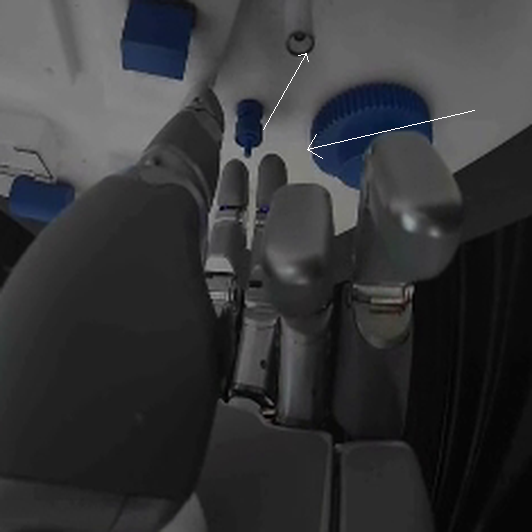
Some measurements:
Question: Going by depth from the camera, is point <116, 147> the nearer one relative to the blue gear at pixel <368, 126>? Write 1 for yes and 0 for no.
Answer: 0

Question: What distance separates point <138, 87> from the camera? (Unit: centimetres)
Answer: 11.8 cm

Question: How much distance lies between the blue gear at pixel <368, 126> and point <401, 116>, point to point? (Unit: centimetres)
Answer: 1.6 cm

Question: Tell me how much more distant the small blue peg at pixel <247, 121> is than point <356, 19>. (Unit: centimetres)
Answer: 4.1 cm

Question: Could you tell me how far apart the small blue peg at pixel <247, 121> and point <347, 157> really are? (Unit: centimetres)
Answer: 5.2 cm

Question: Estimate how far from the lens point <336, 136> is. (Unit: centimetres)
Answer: 14.6 cm

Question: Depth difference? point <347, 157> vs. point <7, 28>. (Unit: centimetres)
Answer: 7.6 cm

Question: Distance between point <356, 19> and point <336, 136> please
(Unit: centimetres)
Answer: 5.1 cm

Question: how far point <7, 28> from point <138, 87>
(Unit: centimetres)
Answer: 6.2 cm

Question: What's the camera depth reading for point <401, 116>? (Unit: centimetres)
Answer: 13.0 cm

